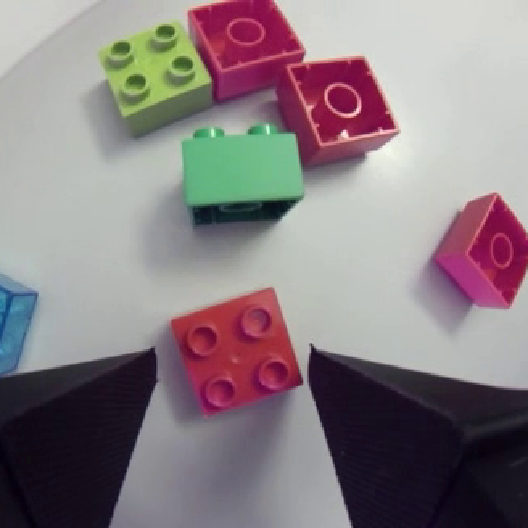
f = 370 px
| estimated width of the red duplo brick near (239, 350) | 3.2 cm |
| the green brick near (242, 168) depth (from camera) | 9.4 cm |
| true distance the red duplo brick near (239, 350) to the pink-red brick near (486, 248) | 9.8 cm |
